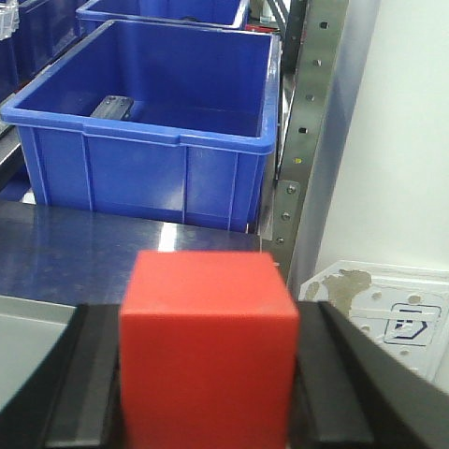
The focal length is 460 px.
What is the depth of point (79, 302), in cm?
49.1
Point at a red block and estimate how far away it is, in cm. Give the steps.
Pixel: (209, 318)
Edges: (121, 350), (295, 350)
Span in pixels = 295 − 121 = 174 px
Physical span ≈ 3.2 cm
Depth = focal length × physical span / span in pixels = 460 × 3.2 / 174 = 8.5 cm
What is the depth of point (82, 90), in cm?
81.6
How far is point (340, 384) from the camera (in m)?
0.08
